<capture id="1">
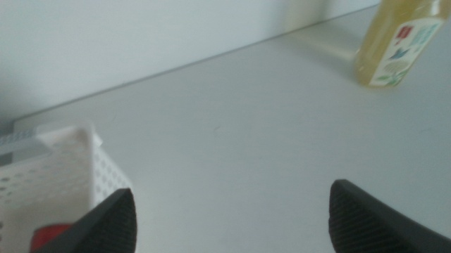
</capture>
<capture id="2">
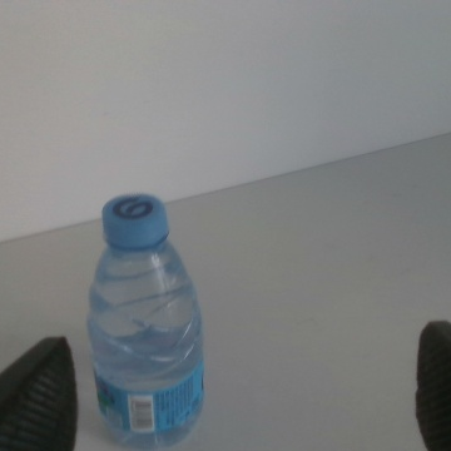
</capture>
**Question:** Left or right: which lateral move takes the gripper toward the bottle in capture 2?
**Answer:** Left.

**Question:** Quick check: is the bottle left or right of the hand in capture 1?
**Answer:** Right.

